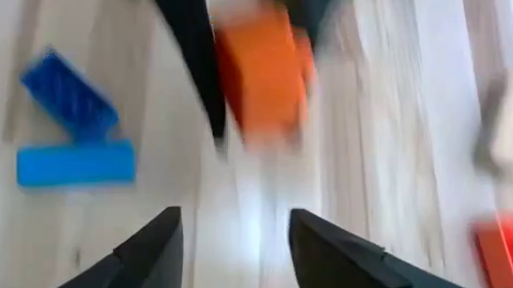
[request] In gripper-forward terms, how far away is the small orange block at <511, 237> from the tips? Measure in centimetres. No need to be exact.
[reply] About 10 centimetres.
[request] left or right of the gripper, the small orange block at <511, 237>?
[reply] Right.
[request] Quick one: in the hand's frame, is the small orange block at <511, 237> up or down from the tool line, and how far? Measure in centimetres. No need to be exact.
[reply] 7 centimetres down.
